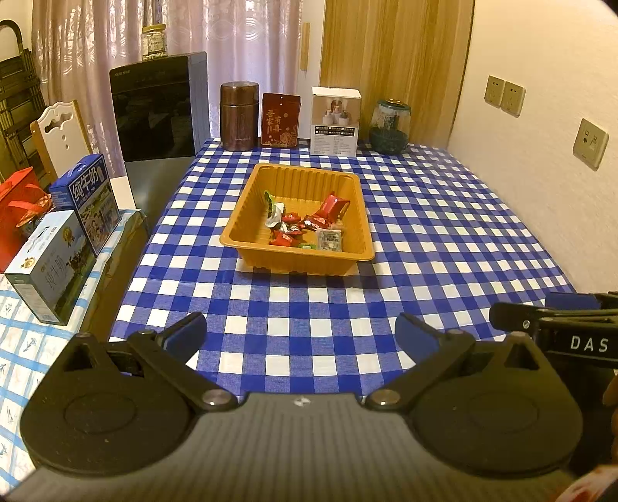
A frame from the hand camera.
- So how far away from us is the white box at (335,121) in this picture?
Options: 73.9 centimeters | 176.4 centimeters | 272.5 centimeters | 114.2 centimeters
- 73.9 centimeters
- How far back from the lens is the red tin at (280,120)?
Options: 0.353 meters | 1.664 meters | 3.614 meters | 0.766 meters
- 0.766 meters
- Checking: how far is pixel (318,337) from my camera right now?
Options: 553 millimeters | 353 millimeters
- 353 millimeters
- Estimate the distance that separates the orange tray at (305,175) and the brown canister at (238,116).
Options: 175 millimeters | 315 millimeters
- 315 millimeters
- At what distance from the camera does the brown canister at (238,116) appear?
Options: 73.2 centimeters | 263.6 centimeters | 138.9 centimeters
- 73.2 centimeters
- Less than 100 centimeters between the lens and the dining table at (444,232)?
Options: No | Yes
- Yes
